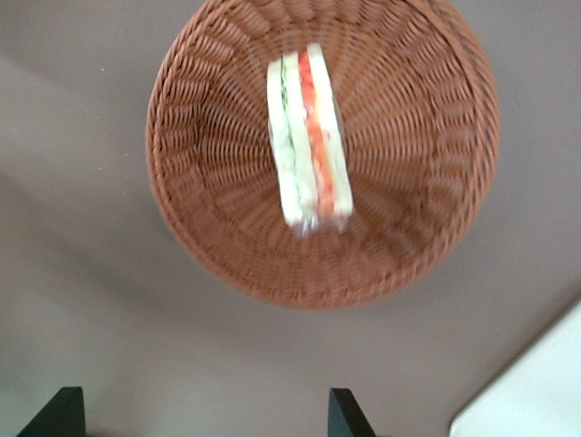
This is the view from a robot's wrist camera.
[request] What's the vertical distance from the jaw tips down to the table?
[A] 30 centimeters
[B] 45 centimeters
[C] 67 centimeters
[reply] [A]
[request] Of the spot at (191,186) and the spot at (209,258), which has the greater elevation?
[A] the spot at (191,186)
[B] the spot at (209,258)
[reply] [B]
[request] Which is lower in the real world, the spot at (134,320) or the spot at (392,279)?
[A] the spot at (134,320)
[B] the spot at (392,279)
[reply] [A]
